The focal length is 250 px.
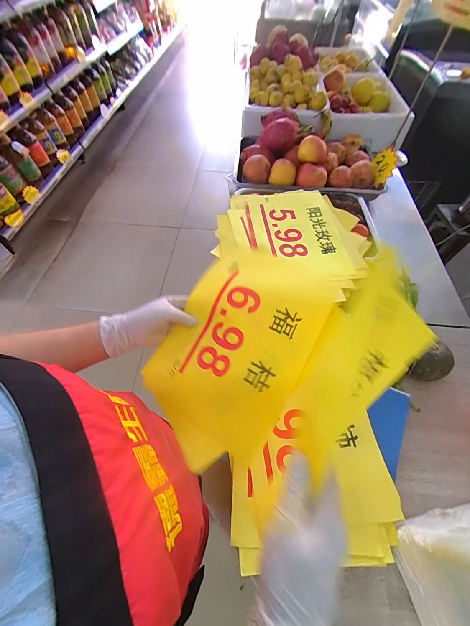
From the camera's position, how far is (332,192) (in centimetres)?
76.1

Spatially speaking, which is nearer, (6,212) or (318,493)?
(318,493)

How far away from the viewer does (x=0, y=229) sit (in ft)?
5.430

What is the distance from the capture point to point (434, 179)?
71.49 inches

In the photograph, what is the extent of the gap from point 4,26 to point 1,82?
0.282m

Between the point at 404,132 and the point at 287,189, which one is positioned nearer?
the point at 287,189

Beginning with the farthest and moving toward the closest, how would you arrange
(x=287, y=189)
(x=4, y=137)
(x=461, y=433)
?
(x=4, y=137)
(x=287, y=189)
(x=461, y=433)

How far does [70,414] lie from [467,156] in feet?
8.120

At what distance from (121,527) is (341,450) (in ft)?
1.177

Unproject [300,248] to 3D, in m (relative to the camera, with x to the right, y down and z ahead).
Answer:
(0.158, -0.157, 0.606)

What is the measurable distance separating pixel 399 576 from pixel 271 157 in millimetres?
1097

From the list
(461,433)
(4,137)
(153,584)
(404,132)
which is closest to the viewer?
(153,584)

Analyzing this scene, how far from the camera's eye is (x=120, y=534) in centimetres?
17.2

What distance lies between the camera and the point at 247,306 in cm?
38.4

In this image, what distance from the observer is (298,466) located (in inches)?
8.75

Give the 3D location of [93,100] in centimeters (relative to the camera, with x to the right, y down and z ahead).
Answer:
(-115.6, -172.8, 204.8)

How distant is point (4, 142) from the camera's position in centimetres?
152.8

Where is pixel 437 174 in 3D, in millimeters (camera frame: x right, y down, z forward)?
(1435, -985, 1782)

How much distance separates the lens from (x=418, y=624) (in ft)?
1.122

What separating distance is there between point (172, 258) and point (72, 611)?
2.135 metres

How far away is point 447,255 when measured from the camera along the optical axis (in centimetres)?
127.7

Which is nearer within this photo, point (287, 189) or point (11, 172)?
point (287, 189)

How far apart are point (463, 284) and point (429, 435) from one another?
3.576 ft
